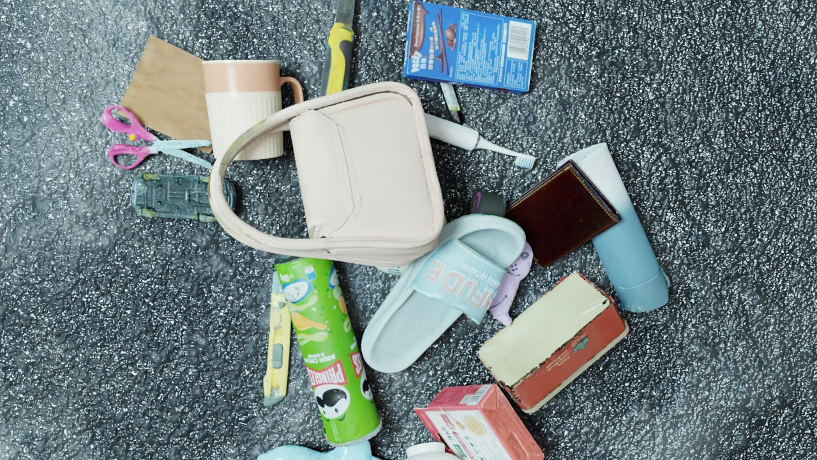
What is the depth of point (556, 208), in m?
0.707
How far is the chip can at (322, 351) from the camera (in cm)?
71.0
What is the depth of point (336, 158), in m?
0.568
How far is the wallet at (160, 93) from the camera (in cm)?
68.9
